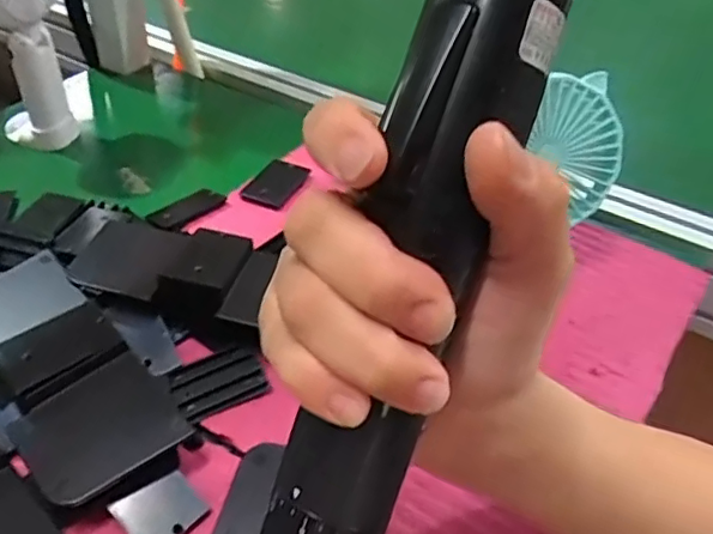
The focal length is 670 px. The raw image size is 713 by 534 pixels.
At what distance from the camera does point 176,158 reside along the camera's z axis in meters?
0.590

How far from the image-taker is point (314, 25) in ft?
5.231

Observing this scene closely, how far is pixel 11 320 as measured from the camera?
1.212ft

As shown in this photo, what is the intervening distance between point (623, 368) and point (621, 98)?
837mm

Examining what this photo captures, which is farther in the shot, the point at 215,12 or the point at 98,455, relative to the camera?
the point at 215,12

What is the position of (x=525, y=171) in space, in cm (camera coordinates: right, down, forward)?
(3.8, -2.2, 15.5)

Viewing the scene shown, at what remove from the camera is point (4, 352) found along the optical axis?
0.340 m

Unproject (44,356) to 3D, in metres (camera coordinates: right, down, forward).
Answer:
(-0.161, 0.046, 0.338)

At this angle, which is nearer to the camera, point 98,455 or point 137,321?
point 98,455

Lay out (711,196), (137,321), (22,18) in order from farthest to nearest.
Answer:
(711,196) > (22,18) > (137,321)

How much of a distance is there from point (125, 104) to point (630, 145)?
0.925m

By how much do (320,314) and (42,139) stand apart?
48.9 cm

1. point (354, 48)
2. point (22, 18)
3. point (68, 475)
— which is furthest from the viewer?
point (354, 48)

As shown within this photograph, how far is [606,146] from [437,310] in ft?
0.985

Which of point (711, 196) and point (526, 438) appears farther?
point (711, 196)

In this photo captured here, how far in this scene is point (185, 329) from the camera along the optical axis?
408 millimetres

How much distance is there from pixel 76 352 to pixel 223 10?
1.476 metres

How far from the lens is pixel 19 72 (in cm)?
52.5

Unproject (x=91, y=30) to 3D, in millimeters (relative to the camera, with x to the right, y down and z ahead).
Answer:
(-269, -241, 657)

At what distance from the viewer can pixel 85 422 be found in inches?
12.99

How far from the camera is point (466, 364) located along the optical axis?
0.643 feet

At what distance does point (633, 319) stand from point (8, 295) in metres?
0.384

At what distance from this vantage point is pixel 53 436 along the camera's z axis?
324 mm
